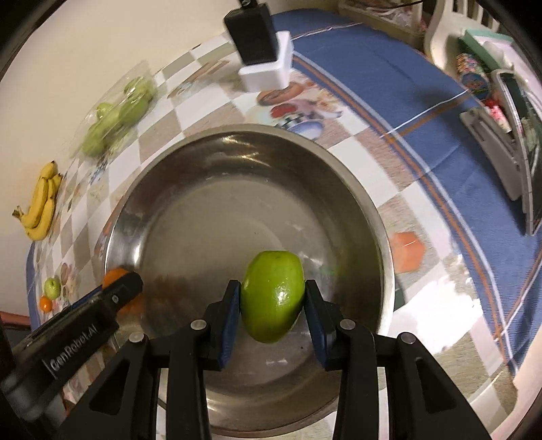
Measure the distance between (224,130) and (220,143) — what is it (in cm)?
1.1

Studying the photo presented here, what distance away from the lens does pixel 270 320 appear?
103 millimetres

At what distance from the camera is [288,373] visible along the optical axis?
12.6 cm

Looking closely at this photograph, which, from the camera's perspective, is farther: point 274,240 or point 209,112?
point 209,112

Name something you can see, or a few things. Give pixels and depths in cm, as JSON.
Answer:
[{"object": "green apple", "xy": [272, 296], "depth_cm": 10.4}, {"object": "steel bowl", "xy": [341, 190], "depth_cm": 12.7}]

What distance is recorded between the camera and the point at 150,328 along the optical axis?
0.521 feet

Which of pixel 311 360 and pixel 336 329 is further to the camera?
pixel 311 360

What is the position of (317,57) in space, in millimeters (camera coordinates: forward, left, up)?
(191, -60, 224)

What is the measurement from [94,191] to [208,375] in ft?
1.011

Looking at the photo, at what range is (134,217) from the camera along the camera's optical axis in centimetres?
17.2

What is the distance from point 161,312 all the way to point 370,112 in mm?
268

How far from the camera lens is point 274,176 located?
154 mm

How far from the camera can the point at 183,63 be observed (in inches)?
10.40

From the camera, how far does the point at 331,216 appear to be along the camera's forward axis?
0.452 feet

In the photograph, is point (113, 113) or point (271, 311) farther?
point (113, 113)

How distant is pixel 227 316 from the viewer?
8.4cm

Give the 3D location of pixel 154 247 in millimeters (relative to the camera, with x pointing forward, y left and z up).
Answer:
(176, 110, -14)

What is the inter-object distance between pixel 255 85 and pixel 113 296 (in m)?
0.237
